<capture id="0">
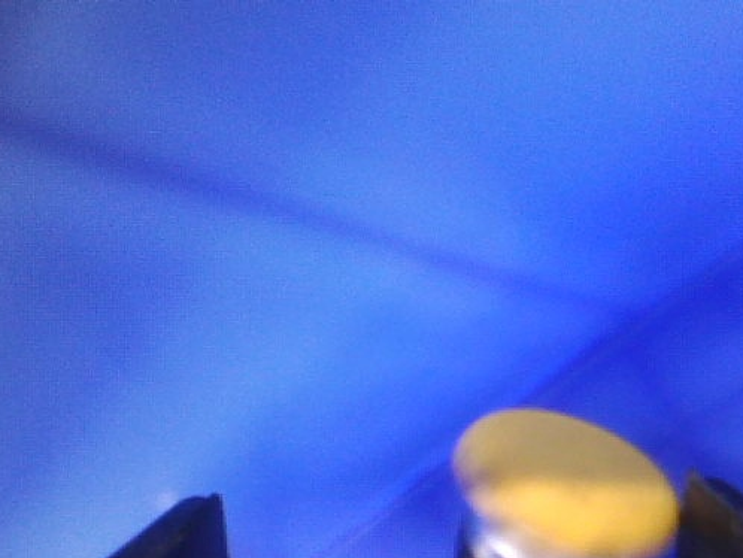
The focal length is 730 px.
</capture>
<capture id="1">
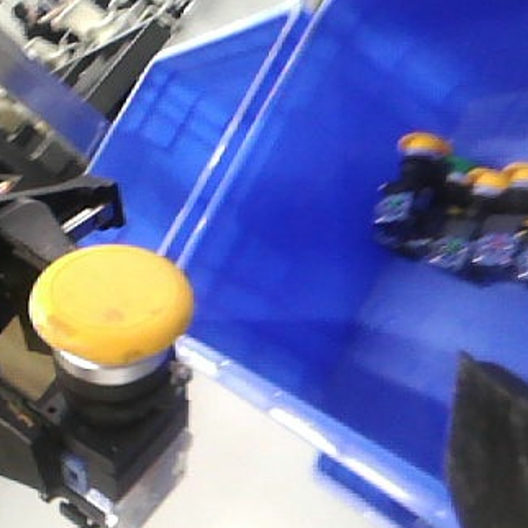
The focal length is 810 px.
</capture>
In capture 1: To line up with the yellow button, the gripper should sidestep left.
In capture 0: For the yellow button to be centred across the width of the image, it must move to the left.
